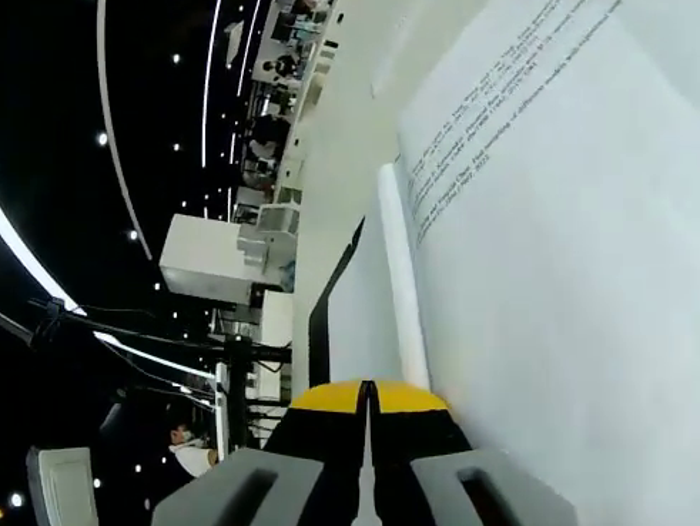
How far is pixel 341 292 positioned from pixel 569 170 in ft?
0.760

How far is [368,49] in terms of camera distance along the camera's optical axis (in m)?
0.341

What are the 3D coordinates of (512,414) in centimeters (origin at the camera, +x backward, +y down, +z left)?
(-6.6, 4.2, -4.3)

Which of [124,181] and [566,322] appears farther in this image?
[124,181]

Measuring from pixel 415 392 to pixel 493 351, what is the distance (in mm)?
34

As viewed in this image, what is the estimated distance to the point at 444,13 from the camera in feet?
0.485

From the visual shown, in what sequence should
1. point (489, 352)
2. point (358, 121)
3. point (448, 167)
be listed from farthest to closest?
point (358, 121), point (448, 167), point (489, 352)

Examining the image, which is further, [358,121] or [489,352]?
[358,121]

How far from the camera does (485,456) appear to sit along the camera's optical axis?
56mm

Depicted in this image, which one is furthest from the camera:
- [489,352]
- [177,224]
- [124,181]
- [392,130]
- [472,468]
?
[177,224]

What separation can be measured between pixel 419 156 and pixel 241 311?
510.5 cm

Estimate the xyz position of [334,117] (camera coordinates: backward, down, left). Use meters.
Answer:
(-0.496, -0.260, 0.030)

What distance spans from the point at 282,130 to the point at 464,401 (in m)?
4.639

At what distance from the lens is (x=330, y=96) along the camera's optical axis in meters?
0.626

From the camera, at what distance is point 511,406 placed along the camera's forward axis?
67 millimetres

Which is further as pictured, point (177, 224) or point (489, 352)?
point (177, 224)

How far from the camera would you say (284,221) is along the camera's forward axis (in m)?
3.203

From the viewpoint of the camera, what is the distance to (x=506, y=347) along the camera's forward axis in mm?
73

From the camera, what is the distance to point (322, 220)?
0.436m

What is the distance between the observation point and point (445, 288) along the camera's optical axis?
10.6 centimetres

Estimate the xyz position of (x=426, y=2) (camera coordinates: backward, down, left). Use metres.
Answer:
(-0.175, -0.218, -0.062)

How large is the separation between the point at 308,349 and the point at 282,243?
3.228 m

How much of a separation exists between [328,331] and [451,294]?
0.736 feet
